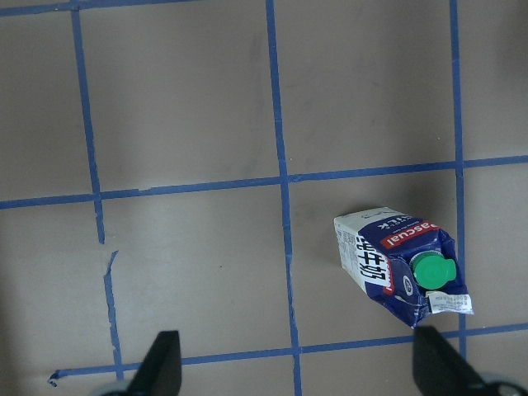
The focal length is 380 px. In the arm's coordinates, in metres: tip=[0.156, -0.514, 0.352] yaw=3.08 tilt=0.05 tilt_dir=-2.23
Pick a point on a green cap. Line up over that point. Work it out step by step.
Green cap: at (433, 270)
Spot straight below the gripper: (268, 228)
Offset right in the picture ≈ 0.136 m
Offset up in the picture ≈ -0.014 m
Picture right, in the arm's axes = (cos(yaw), sin(yaw)) = (cos(3.08), sin(3.08)) = (-0.998, 0.062)
Picture up, in the arm's axes = (-sin(yaw), cos(yaw)) = (-0.062, -0.998)
Move = offset right * picture right + offset up * picture up = 0.136 * (-0.998, 0.062) + (-0.014) * (-0.062, -0.998) = (-0.135, 0.022) m
New position = tip + move = (0.156, -0.514) + (-0.135, 0.022) = (0.021, -0.492) m
Distance to move = sqrt((-0.135)^2 + 0.022^2) = 0.137 m
Already lined up (within 0.02 m)? 0.137 >= 0.02, so no
